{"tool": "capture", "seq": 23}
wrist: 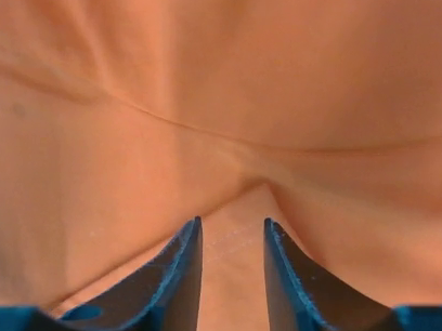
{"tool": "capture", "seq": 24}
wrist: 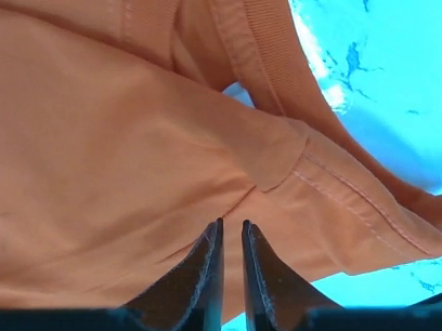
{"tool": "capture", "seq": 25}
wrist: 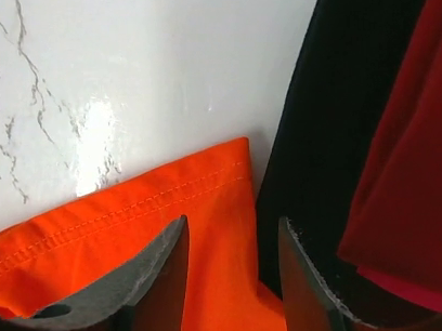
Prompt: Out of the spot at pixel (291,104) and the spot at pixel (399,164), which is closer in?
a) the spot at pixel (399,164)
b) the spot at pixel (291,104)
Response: a)

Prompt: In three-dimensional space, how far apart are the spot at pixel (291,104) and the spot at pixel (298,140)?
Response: 0.014 meters

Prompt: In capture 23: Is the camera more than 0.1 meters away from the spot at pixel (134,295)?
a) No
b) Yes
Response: a)

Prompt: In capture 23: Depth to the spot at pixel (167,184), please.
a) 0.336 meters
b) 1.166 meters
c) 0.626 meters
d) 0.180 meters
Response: d)

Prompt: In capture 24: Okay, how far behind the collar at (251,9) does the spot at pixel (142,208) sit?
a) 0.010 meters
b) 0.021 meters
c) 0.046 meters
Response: c)

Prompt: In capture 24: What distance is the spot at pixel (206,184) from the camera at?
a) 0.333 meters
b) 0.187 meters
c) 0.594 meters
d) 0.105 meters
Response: b)

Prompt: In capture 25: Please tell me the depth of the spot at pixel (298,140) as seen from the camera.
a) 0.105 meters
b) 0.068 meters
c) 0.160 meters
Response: c)

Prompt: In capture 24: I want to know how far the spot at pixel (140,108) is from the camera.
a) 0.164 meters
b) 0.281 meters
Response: a)

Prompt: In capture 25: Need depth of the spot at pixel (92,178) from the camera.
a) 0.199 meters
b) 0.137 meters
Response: a)

